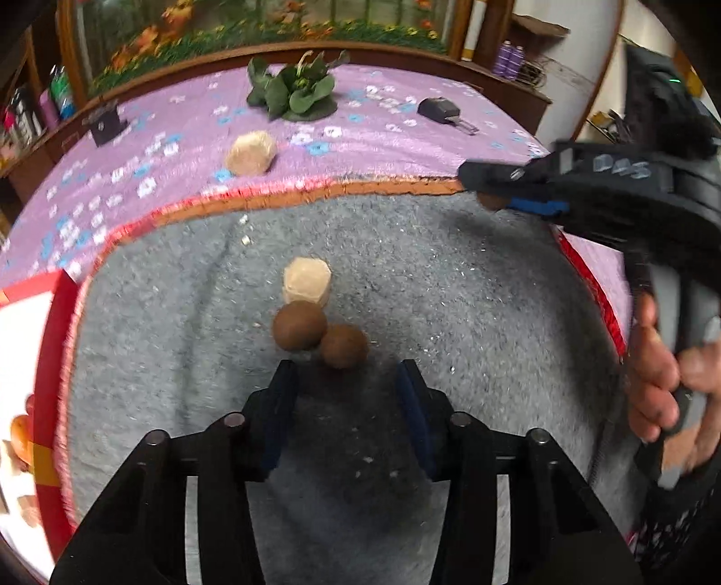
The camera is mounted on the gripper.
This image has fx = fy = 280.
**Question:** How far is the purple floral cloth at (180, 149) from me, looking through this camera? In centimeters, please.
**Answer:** About 23.8 centimeters

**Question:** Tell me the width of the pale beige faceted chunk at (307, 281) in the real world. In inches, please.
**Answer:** About 0.9 inches

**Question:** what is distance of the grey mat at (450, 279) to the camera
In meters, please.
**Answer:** About 0.164 meters

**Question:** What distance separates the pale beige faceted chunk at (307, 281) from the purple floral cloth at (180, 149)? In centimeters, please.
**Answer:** About 25.2 centimeters

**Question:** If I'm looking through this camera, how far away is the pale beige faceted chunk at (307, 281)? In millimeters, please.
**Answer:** About 131 millimeters

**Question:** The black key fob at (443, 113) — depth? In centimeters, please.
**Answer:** About 29.2 centimeters

